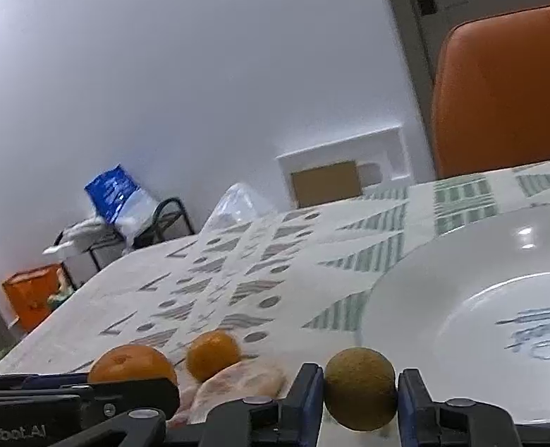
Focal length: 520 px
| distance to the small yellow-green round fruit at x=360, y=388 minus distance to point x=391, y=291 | -17.9 centimetres |
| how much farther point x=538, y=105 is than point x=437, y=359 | 40.9 centimetres |
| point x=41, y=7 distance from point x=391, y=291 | 220.4 centimetres |
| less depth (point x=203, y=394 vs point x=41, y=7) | Point x=203, y=394 |
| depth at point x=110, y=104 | 203.6 centimetres |
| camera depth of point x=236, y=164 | 196.1 centimetres |
